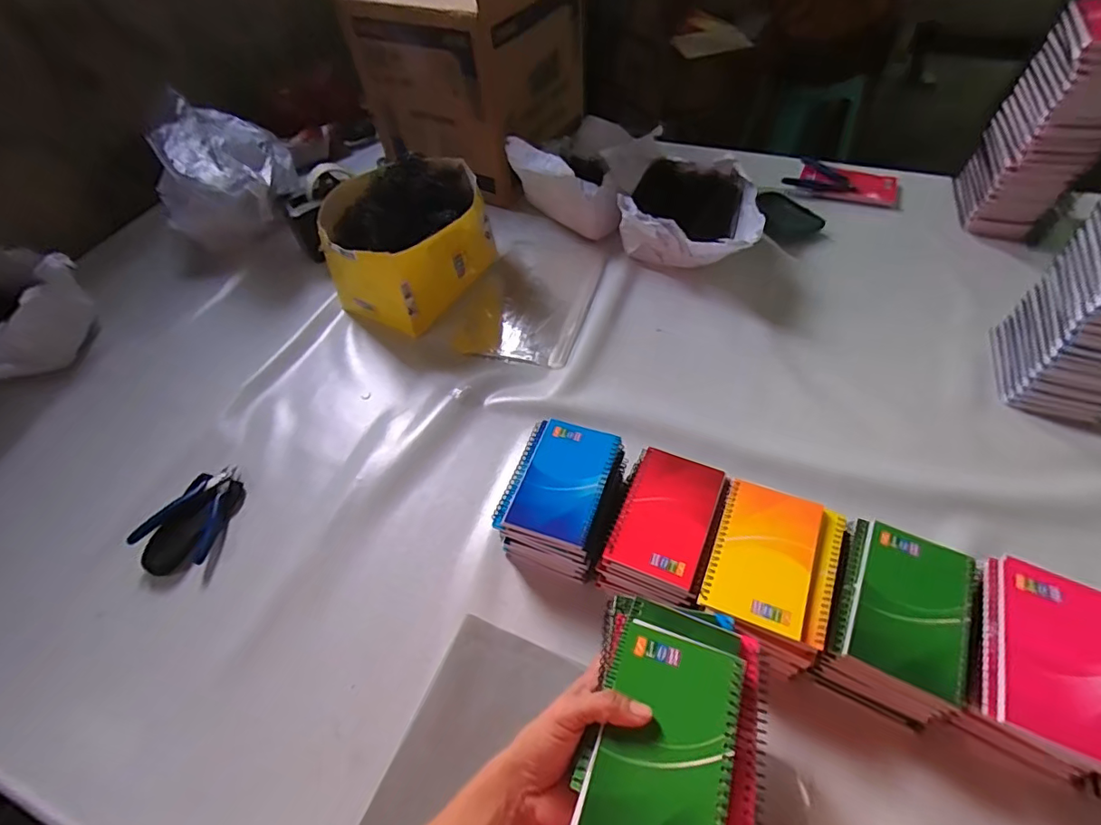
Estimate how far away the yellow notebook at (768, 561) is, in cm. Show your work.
Edge pixels: (786, 493), (747, 623)
Physical size ≈ 12.1 cm
Size in pixels = √((786 - 747)² + (623 - 493)²) = 136 px
Focal length ≈ 520 px
Distance = focal length × physical size / size in pixels = 520 × 12.1 / 136 = 46.3 cm
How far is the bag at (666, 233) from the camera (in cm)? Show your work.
Edge pixels: (621, 243), (756, 191)
Physical size ≈ 23.1 cm
Size in pixels = √((756 - 621)² + (243 - 191)²) = 145 px
Distance = focal length × physical size / size in pixels = 520 × 23.1 / 145 = 82.8 cm
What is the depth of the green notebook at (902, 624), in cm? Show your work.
Edge pixels: (928, 540), (899, 681)
Physical size ≈ 12.0 cm
Size in pixels = √((928 - 899)² + (681 - 540)²) = 144 px
Distance = focal length × physical size / size in pixels = 520 × 12.0 / 144 = 43.3 cm
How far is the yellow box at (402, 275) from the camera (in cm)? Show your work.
Edge pixels: (320, 246), (497, 246)
Physical size ≈ 27.3 cm
Size in pixels = 497 - 320 = 177 px
Distance = focal length × physical size / size in pixels = 520 × 27.3 / 177 = 80.2 cm
